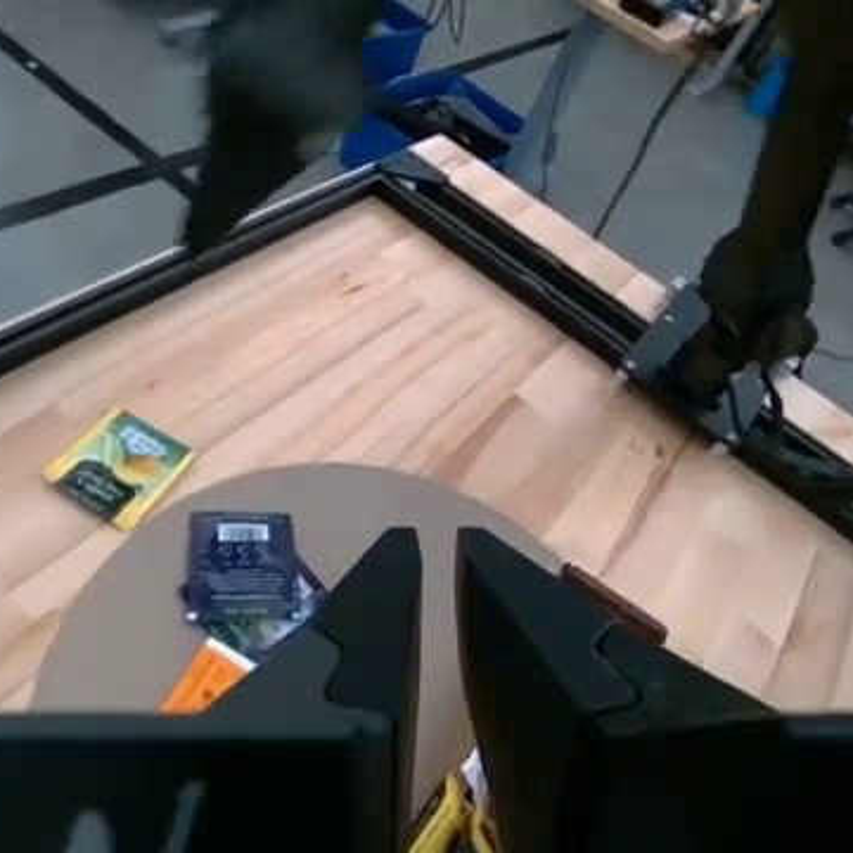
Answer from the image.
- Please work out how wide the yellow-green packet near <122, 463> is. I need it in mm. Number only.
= 64
